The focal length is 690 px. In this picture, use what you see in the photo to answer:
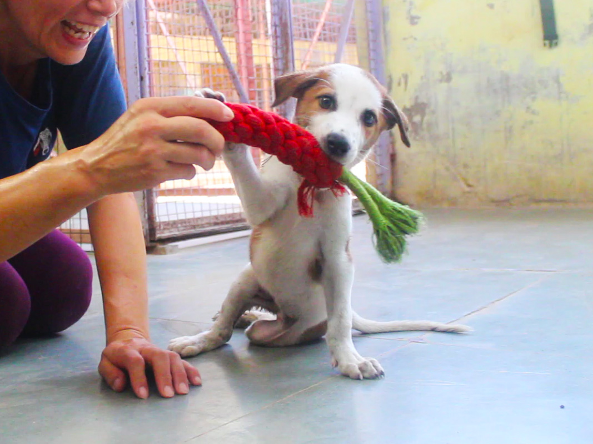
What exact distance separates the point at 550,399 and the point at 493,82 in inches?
180

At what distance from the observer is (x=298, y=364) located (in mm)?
1794

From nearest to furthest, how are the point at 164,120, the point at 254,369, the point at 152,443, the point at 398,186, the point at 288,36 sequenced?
the point at 164,120
the point at 152,443
the point at 254,369
the point at 288,36
the point at 398,186

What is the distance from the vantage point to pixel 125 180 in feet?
3.49

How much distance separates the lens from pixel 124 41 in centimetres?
397

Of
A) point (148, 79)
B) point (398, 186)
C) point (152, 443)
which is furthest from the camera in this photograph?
point (398, 186)

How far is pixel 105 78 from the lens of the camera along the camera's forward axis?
6.05 ft

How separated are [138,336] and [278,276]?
0.44 m

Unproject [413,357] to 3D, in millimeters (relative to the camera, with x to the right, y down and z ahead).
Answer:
(306, 355, 1808)

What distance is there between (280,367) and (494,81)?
14.6ft

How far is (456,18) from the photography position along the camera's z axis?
5.76m

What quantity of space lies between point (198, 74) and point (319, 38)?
5.38 ft

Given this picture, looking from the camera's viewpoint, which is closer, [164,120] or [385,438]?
[164,120]

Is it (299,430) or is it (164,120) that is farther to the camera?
(299,430)

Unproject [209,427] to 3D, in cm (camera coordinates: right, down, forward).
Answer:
(-17, 40, 134)

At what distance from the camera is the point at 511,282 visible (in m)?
2.78

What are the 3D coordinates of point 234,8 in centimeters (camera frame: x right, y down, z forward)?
(-43, -148, 474)

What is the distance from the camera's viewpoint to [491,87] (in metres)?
5.64

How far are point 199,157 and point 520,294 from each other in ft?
5.90

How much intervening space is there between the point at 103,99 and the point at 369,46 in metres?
4.65

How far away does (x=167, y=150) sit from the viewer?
1038mm

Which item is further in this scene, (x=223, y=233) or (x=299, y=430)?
(x=223, y=233)

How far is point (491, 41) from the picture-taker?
5.62 m
